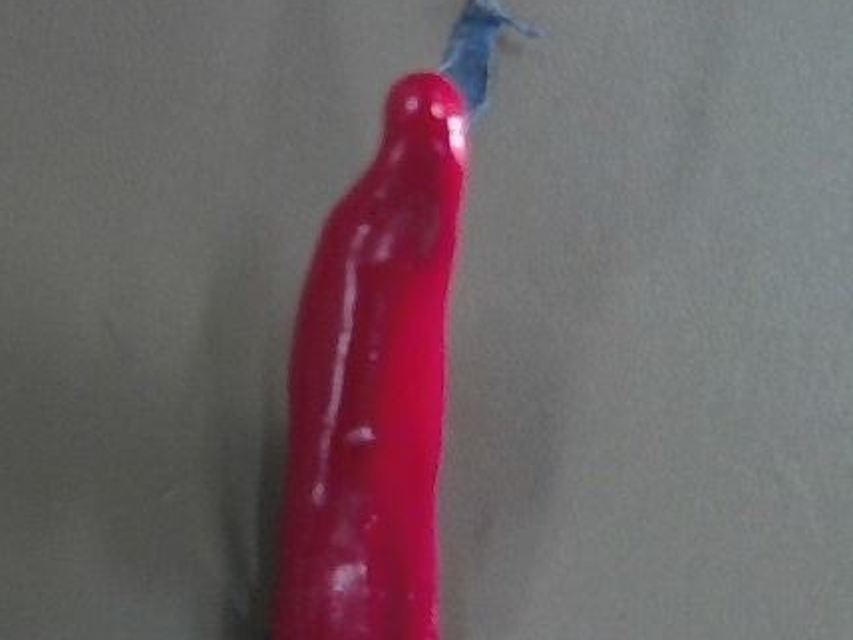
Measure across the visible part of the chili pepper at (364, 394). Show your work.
Real span ~ 2.5 cm
Endpoints: (289, 392), (446, 398)
Apparent span = sqrt((446 - 289)**2 + (398 - 392)**2) = 157 px
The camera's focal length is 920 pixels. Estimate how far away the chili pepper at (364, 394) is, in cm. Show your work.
Distance = focal length * real span / apparent span = 920 * 2.5 / 157 = 14.6 cm
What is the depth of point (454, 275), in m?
0.160
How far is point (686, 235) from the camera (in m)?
0.162
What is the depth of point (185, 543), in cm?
15.8
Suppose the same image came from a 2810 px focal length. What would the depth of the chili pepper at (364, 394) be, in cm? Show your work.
Distance = focal length * real span / apparent span = 2810 * 2.5 / 157 = 44.7 cm
